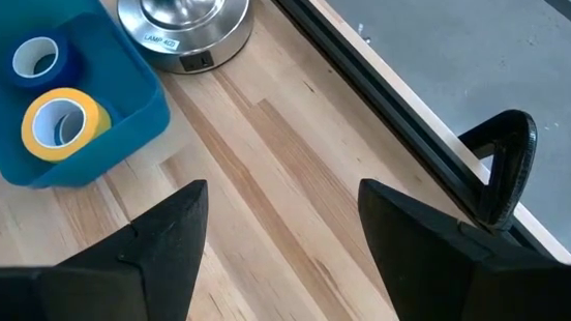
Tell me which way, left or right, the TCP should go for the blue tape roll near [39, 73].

left

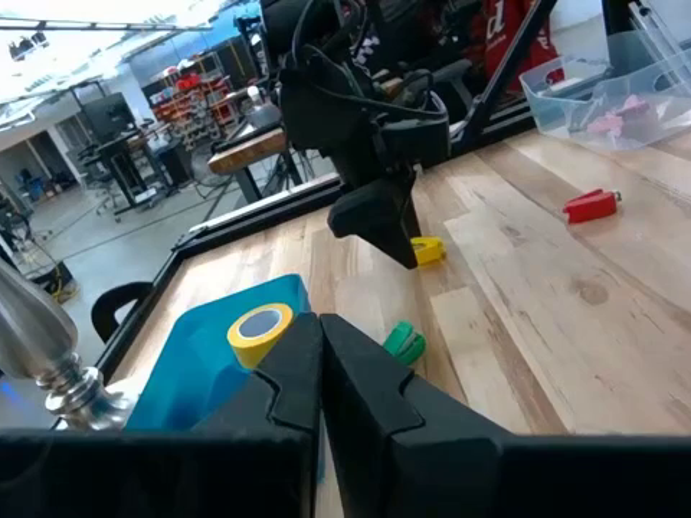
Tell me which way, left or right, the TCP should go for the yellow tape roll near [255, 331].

left

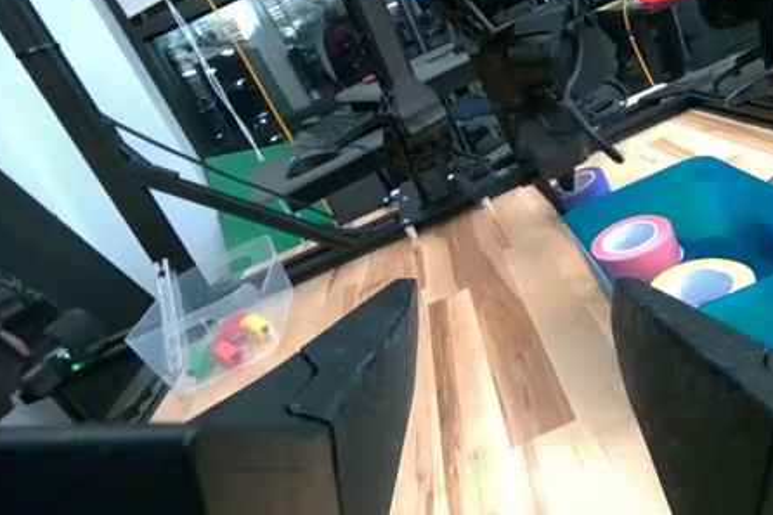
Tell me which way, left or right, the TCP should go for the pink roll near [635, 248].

right

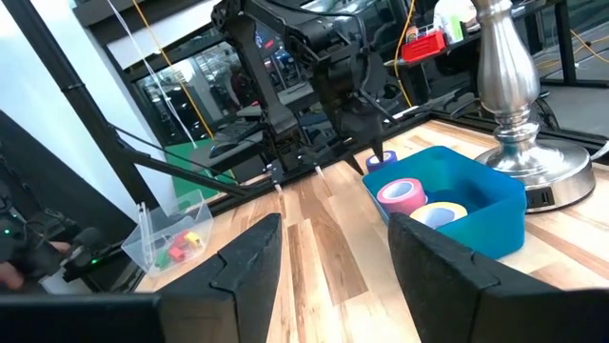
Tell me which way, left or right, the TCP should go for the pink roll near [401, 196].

right

